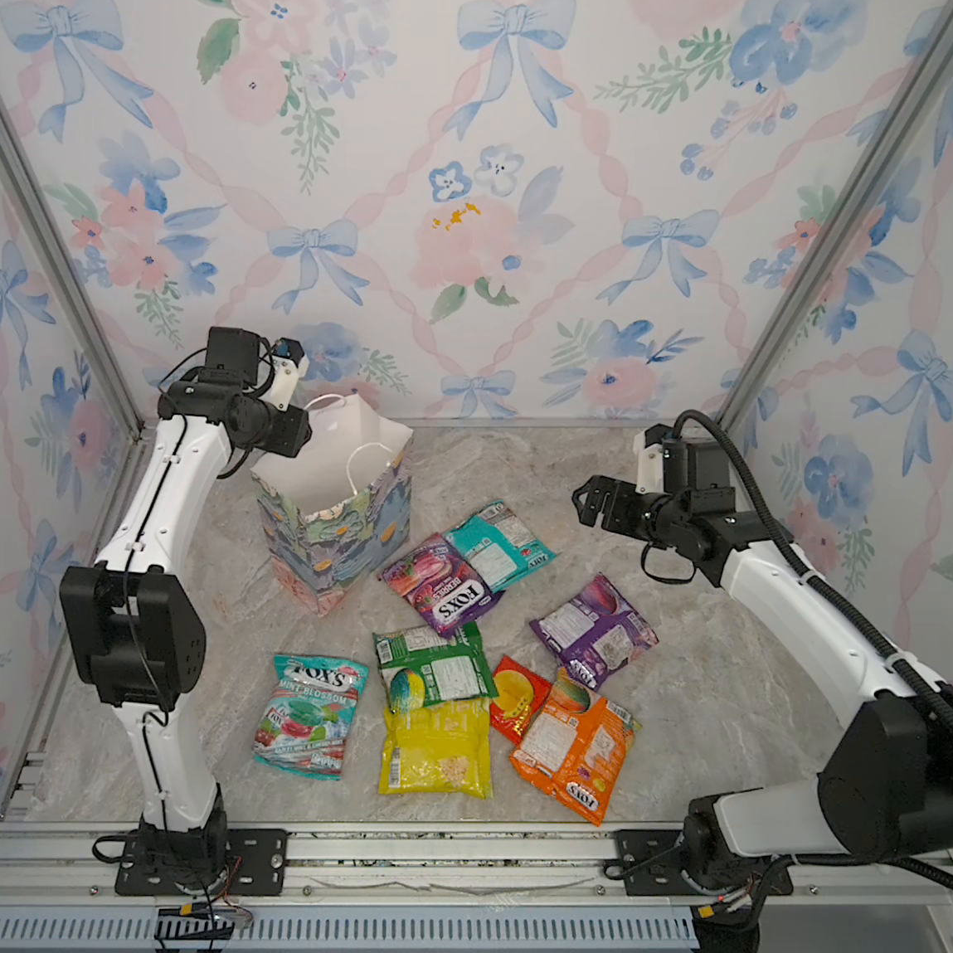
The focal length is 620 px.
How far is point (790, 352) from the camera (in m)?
1.086
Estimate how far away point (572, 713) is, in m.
0.840
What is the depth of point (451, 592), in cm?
97.1
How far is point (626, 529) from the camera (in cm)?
77.8
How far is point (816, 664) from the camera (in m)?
0.502
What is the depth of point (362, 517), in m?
0.827
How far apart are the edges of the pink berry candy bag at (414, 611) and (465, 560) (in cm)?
12.5
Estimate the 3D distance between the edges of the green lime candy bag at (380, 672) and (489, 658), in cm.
16.3
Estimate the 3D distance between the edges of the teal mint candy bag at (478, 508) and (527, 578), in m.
0.151
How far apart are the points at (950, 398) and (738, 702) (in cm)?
47.8
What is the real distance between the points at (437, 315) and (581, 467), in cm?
39.0
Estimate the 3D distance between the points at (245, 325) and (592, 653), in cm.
79.0
